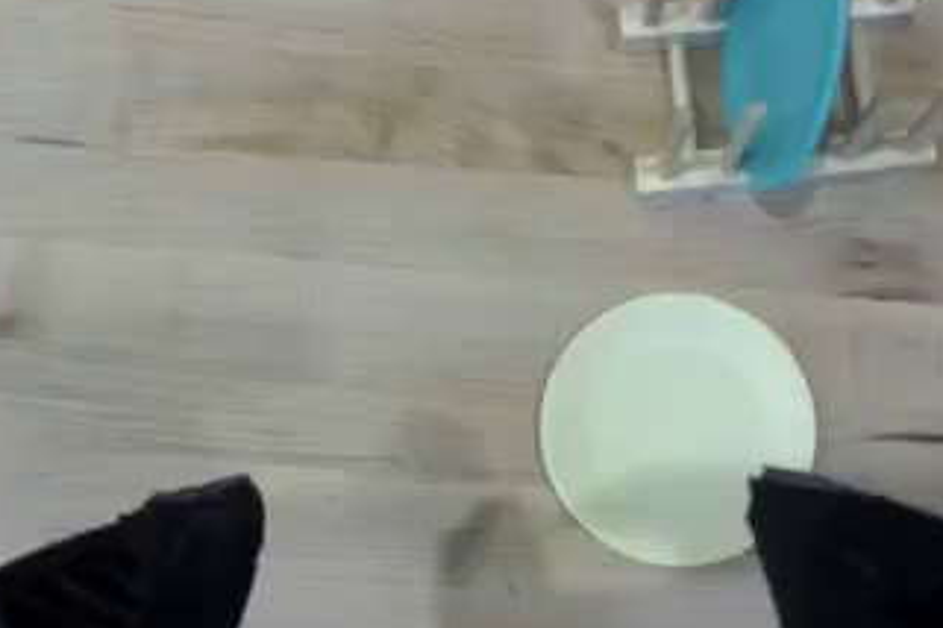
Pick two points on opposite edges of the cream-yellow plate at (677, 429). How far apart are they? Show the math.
True size ≈ 11.5 cm
Opposite edges: (588, 535), (756, 319)
Apparent size = √((756 − 588)² + (535 − 319)²) = 274 px
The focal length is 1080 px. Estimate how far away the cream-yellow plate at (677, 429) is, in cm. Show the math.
Distance from the camera = focal length × true size / apparent size = 1080 × 11.5 / 274 = 45.3 cm
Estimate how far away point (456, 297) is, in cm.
46.6
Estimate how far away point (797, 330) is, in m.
0.460
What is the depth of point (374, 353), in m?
0.465
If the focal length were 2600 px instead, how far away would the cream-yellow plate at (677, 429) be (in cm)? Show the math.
Distance from the camera = focal length × true size / apparent size = 2600 × 11.5 / 274 = 109.1 cm
